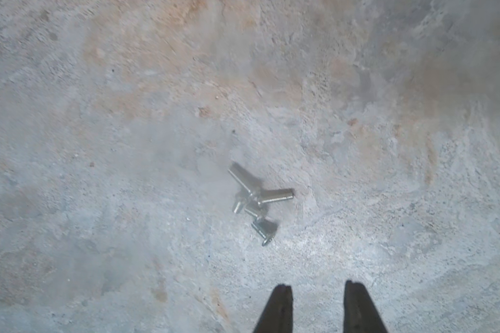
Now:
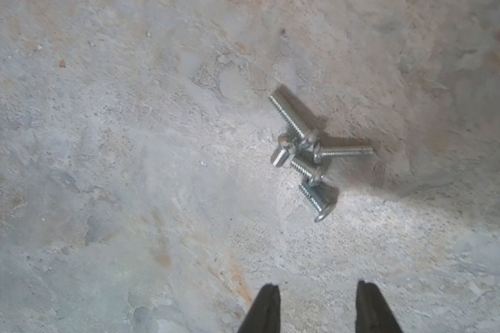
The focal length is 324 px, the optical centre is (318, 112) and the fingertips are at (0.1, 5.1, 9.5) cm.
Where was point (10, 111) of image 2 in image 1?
[50, 200]
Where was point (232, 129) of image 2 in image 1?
[207, 193]
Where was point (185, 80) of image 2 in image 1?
[175, 166]
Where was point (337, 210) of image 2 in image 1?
[277, 237]
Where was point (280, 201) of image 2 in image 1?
[241, 237]
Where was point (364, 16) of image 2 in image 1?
[278, 119]
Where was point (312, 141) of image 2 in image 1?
[256, 194]
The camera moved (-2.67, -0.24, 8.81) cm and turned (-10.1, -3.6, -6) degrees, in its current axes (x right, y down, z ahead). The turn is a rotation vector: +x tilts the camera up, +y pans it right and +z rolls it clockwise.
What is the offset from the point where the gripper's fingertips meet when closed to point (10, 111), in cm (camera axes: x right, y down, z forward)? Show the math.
Same point in image 1: (50, 200)
Lens distortion: small
With the camera's turn undone = (50, 200) rotated by (10.1, 3.6, 6) degrees = (84, 113)
Shift in x = 84 - 10 = 74 px
Pixels from centre = 84 - 318 = -234 px
Depth = (focal length * move right - pixels from centre * move ahead) / shift = (324 * (-2.67) - (-234) * 8.81) / 74 = (-865.08 - (-2061.54)) / 74 = 1196.46 / 74 = 16.2 cm
Right of the camera = (x - centre x) * depth / focal length = (10 - 318) * 16.2 / 324 = -15.4 cm
Down from the camera = (y - centre y) * depth / focal length = (111 - 112) * 16.2 / 324 = 0.0 cm
From the fingertips = (right, down, depth) - fingertips = (-15.4, 0.0, 16.2) - (0.1, 5.1, 9.5) = (-15.5, -5.1, 6.7) cm
Between the fingers? no
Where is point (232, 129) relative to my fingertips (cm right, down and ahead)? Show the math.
Same point in image 1: (207, 193)
Lens distortion: small
With the camera's turn undone = (207, 193) rotated by (10.1, 3.6, 6) degrees = (227, 123)
Shift in y = 123 - 129 = -6 px, too small to triangulate
Estimated depth ~ 13.6 cm
Right of the camera = (x - centre x) * depth / focal length = (232 - 318) * 13.6 / 324 = -3.6 cm
Down from the camera = (y - centre y) * depth / focal length = (129 - 112) * 13.6 / 324 = 0.7 cm
From the fingertips = (right, down, depth) - fingertips = (-3.6, 0.7, 13.6) - (0.1, 5.1, 9.5) = (-3.7, -4.4, 4.1) cm
Between the fingers? no
